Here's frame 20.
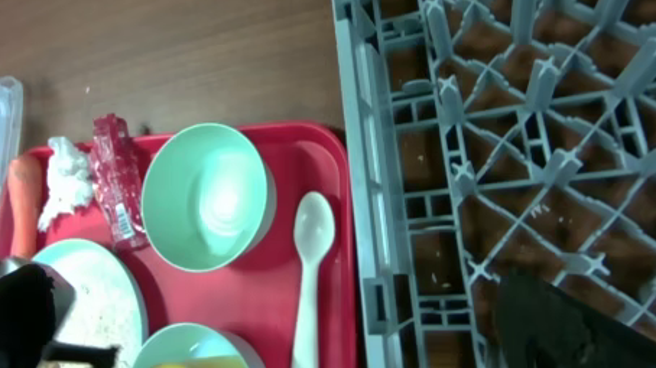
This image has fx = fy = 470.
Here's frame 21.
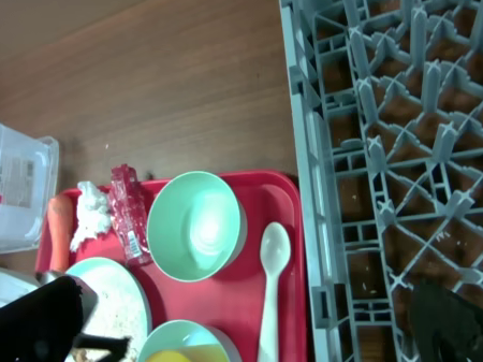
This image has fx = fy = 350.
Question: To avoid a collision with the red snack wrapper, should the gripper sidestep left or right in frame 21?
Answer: Right

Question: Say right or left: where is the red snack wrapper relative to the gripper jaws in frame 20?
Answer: Left

